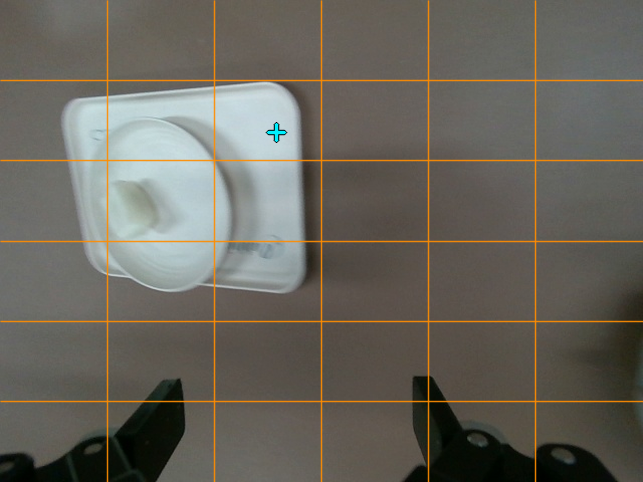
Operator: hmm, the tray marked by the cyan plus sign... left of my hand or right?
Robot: Left
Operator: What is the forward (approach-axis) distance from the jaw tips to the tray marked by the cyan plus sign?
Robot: About 25.1 centimetres
